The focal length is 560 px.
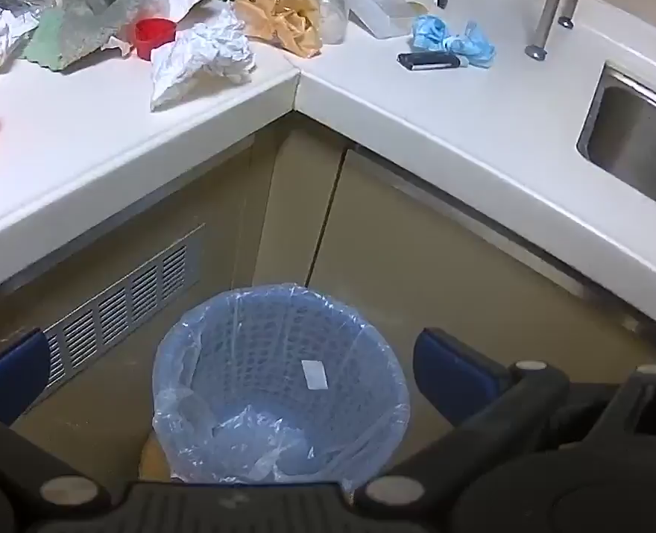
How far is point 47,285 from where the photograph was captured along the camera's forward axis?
1.162 ft

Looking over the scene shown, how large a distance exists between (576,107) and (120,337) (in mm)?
515

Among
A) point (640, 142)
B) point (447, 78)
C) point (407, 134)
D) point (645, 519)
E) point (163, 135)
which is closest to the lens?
point (645, 519)

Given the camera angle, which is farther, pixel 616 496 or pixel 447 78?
pixel 447 78

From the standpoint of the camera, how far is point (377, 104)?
433 mm

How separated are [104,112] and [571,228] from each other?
0.354 metres

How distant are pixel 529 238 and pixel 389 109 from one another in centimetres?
15.3

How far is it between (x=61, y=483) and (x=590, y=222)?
0.415m

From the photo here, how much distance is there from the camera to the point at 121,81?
38.2cm

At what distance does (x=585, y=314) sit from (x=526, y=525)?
432 millimetres

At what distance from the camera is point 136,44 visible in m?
0.403

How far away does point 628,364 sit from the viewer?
439 millimetres

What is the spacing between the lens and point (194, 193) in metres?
0.452

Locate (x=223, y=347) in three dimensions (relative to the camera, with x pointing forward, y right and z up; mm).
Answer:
(588, -110, -87)

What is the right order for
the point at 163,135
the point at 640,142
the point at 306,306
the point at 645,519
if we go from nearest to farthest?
the point at 645,519 → the point at 163,135 → the point at 306,306 → the point at 640,142

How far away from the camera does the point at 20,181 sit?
0.941 ft

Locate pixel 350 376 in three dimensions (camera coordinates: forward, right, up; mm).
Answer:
(614, 27, -122)

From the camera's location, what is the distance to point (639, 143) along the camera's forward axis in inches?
28.73

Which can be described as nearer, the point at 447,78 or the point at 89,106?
the point at 89,106

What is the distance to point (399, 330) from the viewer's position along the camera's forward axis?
0.576 metres

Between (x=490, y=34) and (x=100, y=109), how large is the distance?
499 mm

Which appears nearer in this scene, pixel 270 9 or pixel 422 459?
pixel 422 459

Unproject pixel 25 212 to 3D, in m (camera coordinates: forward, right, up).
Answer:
(0.272, -0.164, 0.027)
